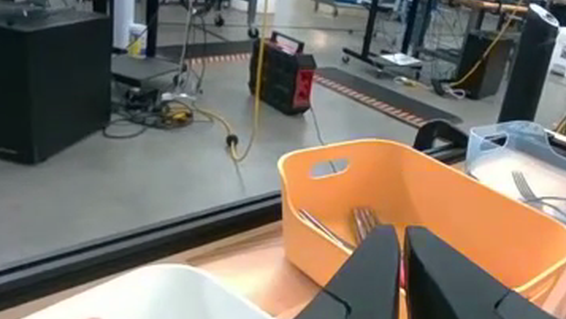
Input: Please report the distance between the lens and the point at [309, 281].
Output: 0.385 meters
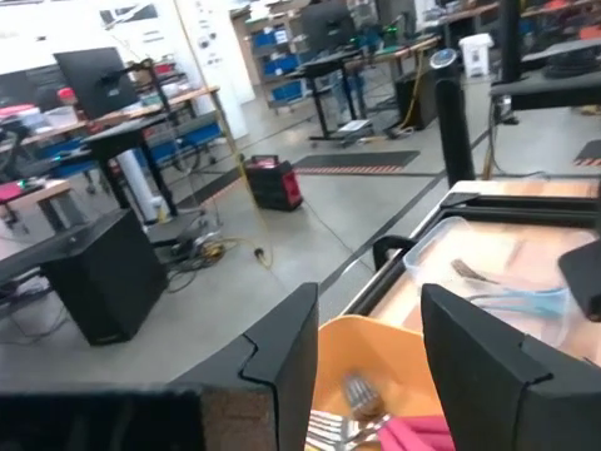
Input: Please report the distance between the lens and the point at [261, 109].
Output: 6.223 meters
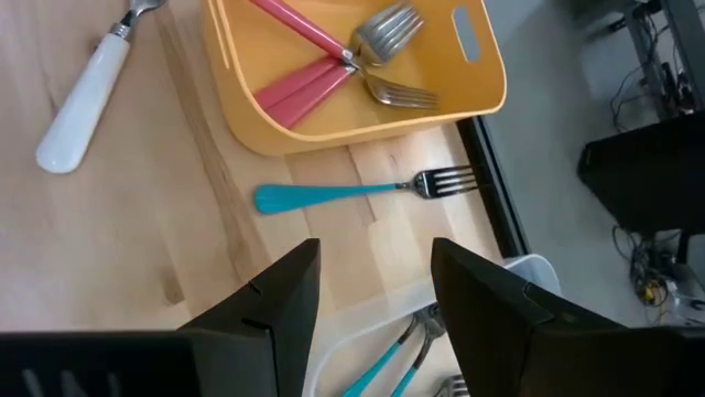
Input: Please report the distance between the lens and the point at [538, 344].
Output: 0.060 meters
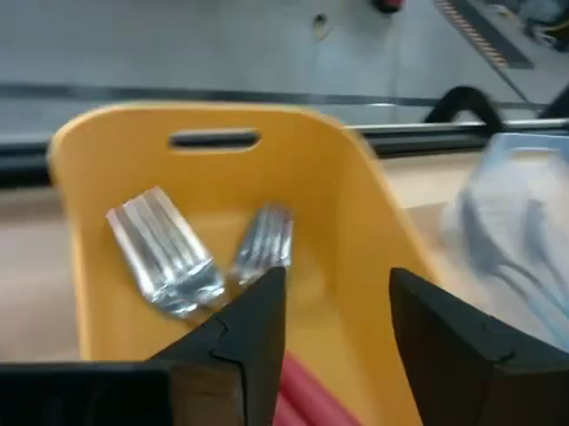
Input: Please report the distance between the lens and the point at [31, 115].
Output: 1.309 meters
